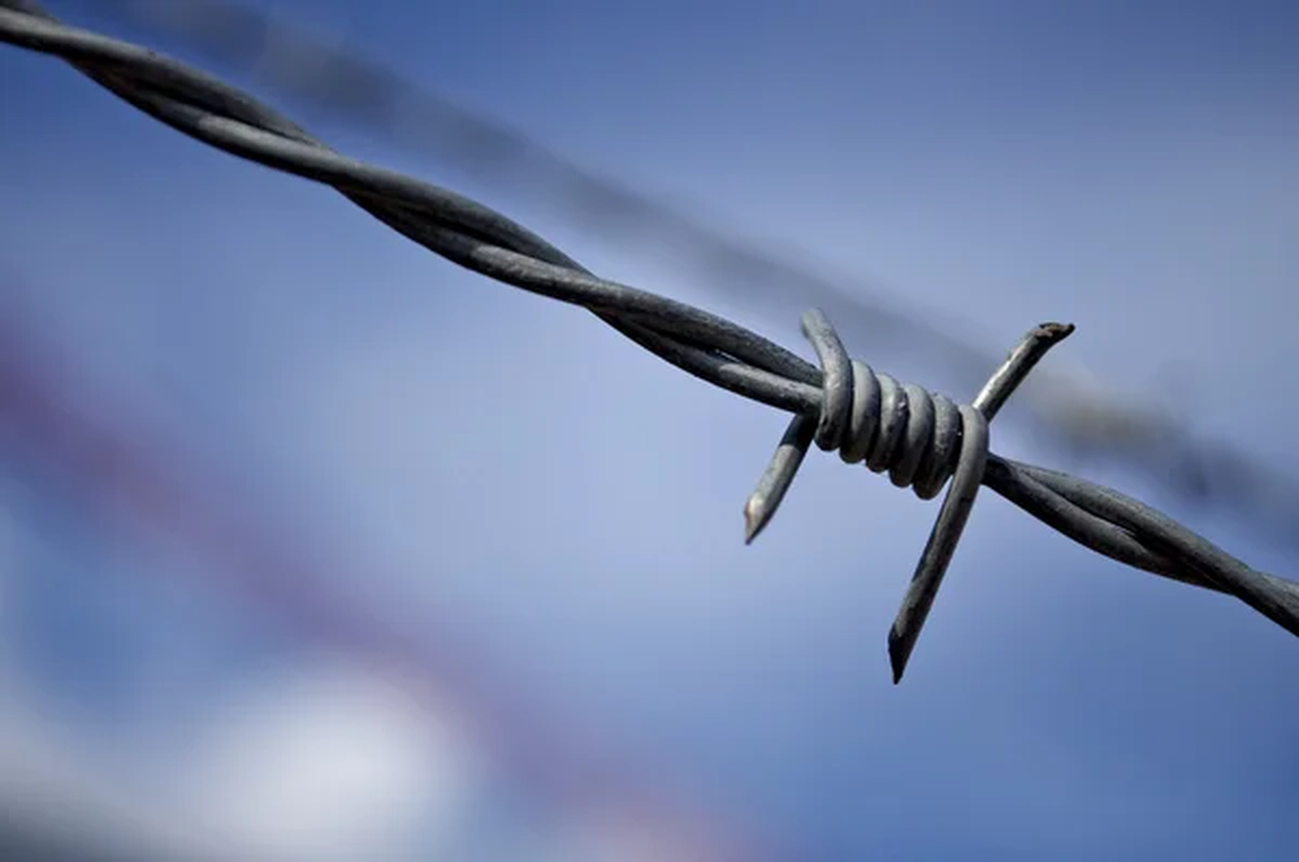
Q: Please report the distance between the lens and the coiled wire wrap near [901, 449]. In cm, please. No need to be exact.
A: Looks like 14 centimetres.
